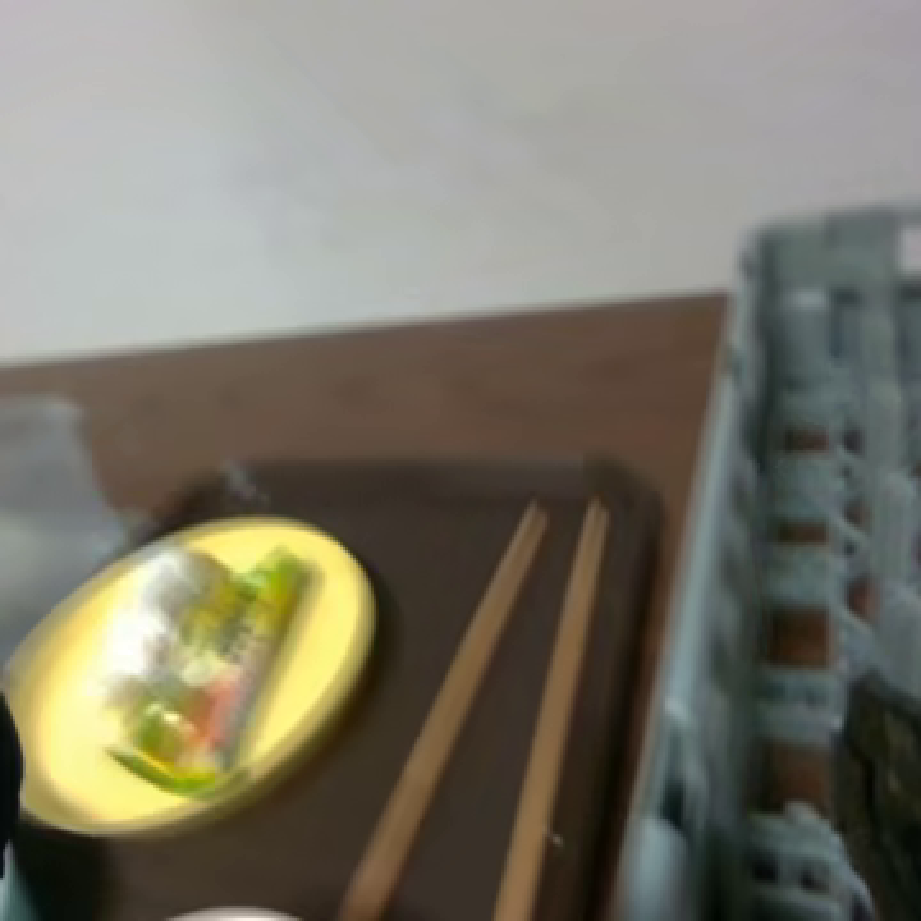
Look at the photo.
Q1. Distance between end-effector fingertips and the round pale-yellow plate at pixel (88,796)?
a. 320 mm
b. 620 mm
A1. a

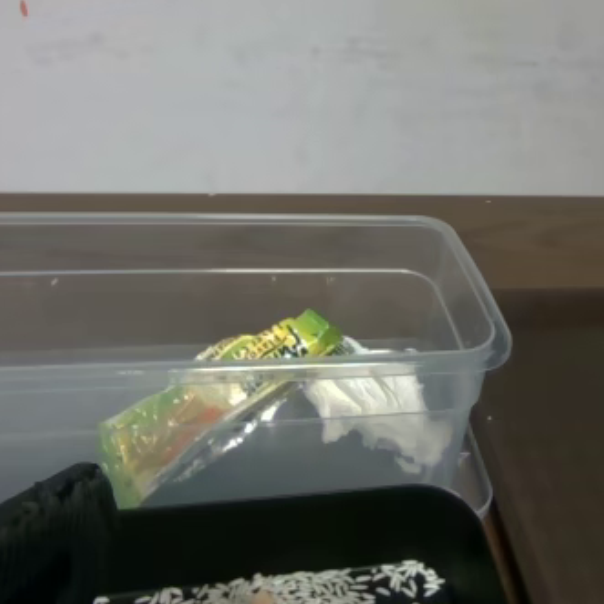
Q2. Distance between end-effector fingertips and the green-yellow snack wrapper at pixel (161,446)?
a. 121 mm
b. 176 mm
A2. b

